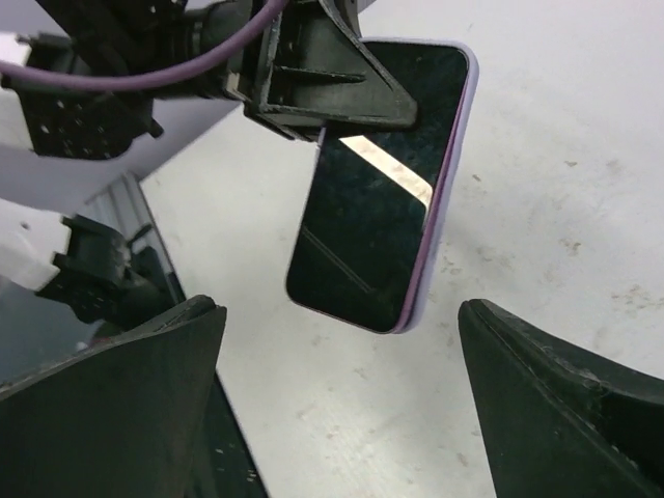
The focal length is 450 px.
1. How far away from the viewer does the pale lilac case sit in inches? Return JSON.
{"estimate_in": 8.4}
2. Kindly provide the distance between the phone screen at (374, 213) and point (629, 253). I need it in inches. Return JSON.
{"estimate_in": 11.0}
